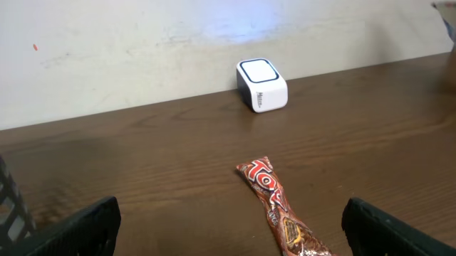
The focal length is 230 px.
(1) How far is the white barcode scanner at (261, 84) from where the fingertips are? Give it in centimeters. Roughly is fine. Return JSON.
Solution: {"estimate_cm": 43}
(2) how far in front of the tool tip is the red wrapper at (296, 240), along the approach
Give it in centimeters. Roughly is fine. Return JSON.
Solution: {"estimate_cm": 9}
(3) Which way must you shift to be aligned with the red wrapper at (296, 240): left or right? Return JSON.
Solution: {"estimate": "right"}
